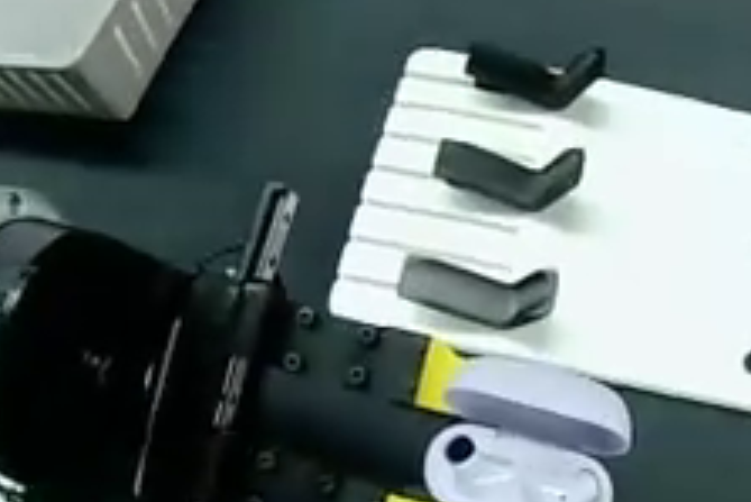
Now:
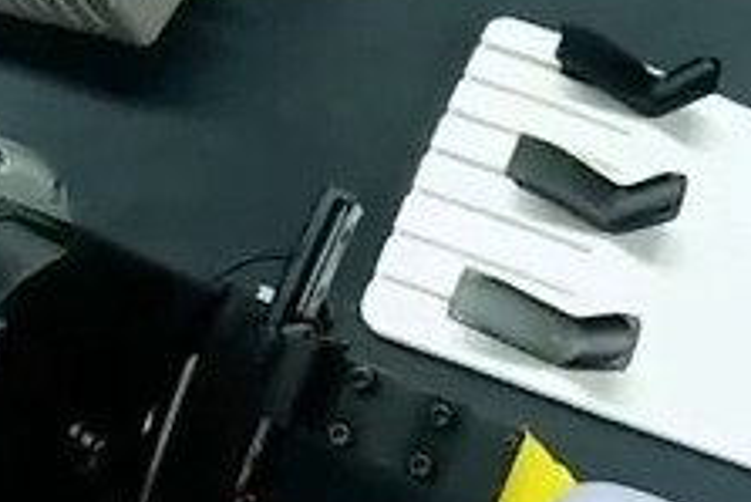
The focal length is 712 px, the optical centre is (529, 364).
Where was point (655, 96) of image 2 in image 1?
[557, 91]
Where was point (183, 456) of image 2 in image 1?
[175, 398]
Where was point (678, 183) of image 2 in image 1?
[577, 155]
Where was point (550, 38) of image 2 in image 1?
[461, 59]
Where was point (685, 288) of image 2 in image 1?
[604, 246]
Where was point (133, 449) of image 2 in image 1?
[135, 394]
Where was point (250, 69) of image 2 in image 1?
[216, 125]
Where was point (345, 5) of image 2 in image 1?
[289, 60]
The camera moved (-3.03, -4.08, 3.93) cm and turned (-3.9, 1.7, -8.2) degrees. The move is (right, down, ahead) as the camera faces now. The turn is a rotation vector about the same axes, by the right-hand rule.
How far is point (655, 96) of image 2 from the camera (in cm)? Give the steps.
In image 1: (557, 91)
Lens distortion: too large to triangulate
Depth by eye ~ 28.7 cm
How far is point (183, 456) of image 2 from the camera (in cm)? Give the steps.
In image 1: (175, 398)
Lens distortion: too large to triangulate
Depth by eye ~ 15.3 cm
